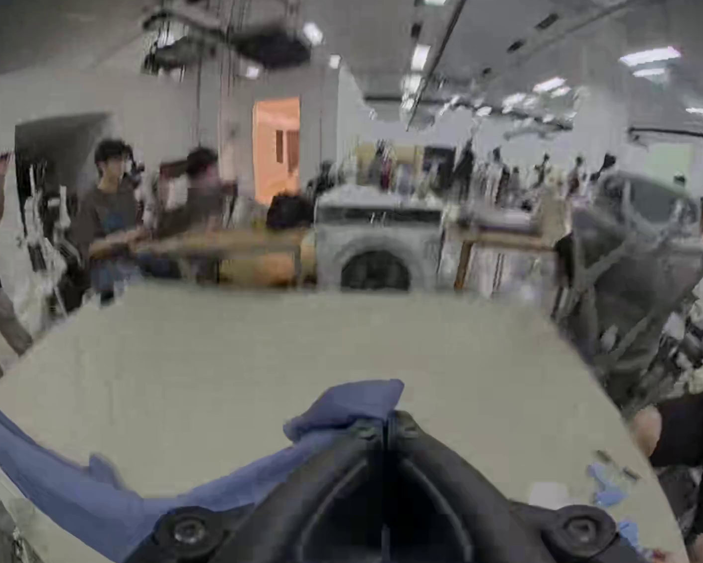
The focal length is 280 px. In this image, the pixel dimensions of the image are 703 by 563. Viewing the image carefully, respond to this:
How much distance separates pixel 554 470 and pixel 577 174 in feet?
16.71

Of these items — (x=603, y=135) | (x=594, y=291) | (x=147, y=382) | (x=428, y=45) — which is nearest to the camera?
(x=147, y=382)

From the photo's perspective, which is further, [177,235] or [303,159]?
[303,159]

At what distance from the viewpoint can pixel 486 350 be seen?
729 millimetres

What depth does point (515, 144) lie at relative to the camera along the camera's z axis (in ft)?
20.33

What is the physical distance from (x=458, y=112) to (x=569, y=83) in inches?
120.90

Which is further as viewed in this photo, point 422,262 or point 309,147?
point 309,147

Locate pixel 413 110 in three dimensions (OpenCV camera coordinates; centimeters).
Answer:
(152.8, -455.4, 650.7)

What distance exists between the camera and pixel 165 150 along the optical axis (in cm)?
436.1

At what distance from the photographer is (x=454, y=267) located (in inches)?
53.78

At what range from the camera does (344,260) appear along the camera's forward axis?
136.6 centimetres

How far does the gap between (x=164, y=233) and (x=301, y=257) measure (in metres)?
0.74

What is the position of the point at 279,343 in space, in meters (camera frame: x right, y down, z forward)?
(-0.212, 0.177, 0.795)

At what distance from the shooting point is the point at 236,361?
717 millimetres

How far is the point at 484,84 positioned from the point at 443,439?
8.44 m

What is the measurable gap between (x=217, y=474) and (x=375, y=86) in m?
8.04

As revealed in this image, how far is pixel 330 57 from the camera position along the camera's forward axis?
549.2 cm

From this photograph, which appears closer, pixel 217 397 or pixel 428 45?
pixel 217 397

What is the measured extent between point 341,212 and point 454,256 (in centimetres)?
59.8

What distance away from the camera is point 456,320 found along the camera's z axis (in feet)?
2.90

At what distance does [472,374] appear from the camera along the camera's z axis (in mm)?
644

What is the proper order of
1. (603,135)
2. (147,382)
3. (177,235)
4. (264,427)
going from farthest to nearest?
(603,135) → (177,235) → (147,382) → (264,427)

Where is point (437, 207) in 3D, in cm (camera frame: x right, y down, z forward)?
(38.2, -33.6, 121.1)
